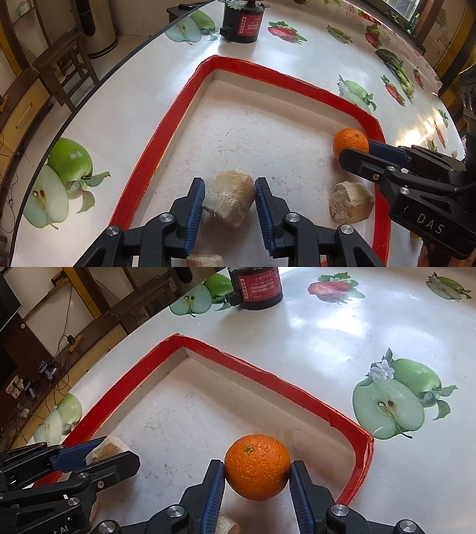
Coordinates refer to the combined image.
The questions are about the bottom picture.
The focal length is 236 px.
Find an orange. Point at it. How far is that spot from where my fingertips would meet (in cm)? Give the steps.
Where the fingertips would meet: at (257, 471), depth ≈ 12.9 cm
Orange: at (258, 466), depth ≈ 11.3 cm
Forward = object depth - fingertip depth = 11.3 - 12.9 = -1.6 cm
Right of the fingertips ≈ 0.0 cm
Down from the fingertips ≈ -0.7 cm
Total distance = √(forward² + right² + down²) = √((-1.6)² + 0.0² + (-0.7)²) = 1.7 cm
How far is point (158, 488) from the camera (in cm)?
15.8
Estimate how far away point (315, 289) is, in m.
0.272
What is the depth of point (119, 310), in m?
1.184
